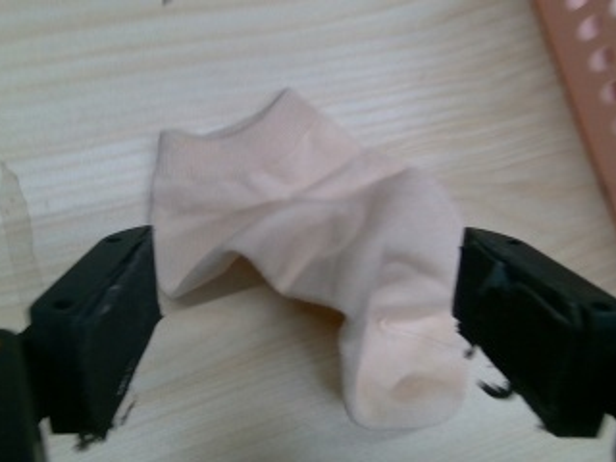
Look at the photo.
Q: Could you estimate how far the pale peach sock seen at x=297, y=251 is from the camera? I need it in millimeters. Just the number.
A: 169
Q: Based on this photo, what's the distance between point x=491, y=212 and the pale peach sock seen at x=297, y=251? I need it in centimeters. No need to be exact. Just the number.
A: 9
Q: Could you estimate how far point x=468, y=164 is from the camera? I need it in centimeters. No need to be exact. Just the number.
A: 20
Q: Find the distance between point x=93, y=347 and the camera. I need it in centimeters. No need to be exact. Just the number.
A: 6
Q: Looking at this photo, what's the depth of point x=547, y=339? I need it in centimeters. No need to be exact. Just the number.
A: 7
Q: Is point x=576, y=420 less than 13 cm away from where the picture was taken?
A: Yes.
